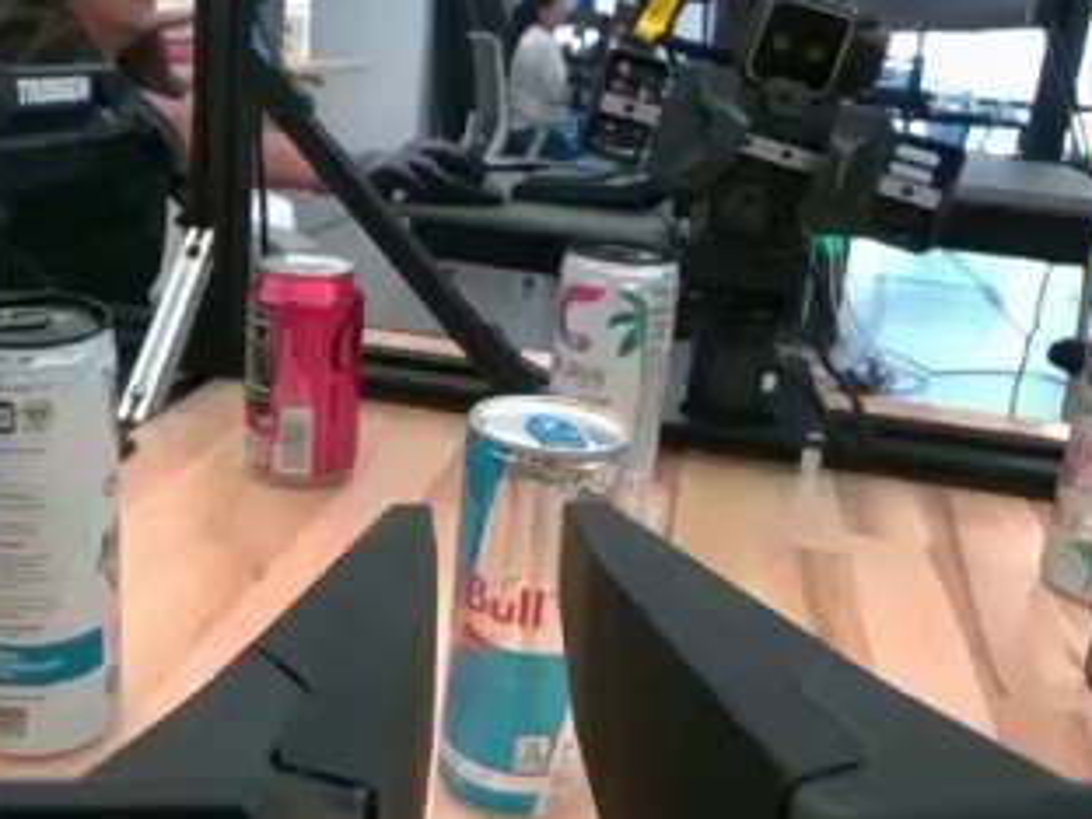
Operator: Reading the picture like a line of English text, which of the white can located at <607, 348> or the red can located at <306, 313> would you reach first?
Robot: the red can
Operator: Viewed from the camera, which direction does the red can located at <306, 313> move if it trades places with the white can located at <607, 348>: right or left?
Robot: right
